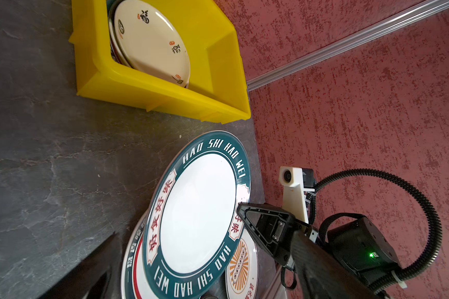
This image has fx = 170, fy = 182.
Wrist camera view: which way, up or down, to aim the gripper at the yellow plastic bin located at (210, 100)?
up
Determine whether the teal-banded plate located at (193, 230) is within 30cm of the end-effector fingertips.
yes
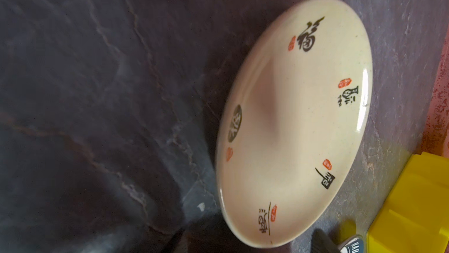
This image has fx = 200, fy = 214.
Wrist camera view: which way, up or down, to aim the gripper at the cream plate located at (293, 120)?
up
Determine whether the yellow plastic bin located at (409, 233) is within 30cm of the end-effector fingertips.
no
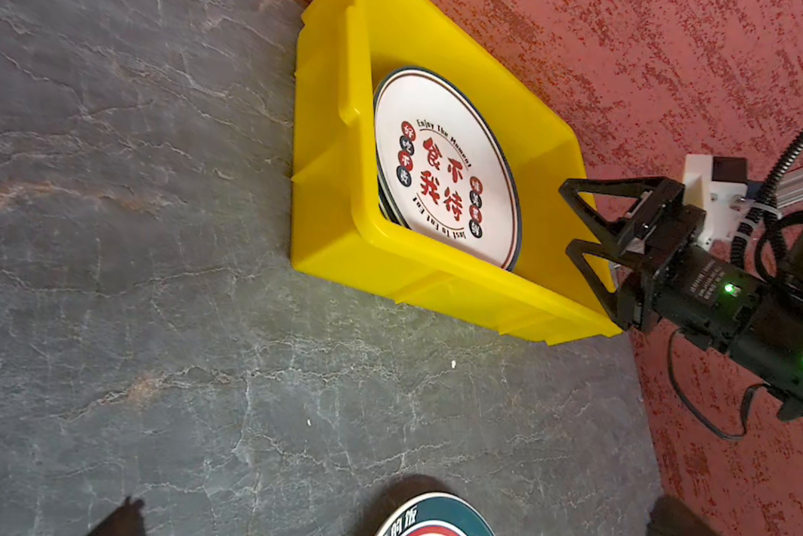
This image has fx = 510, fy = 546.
Determine whether the yellow plastic bin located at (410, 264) is within 63cm of the end-effector fingertips.
yes
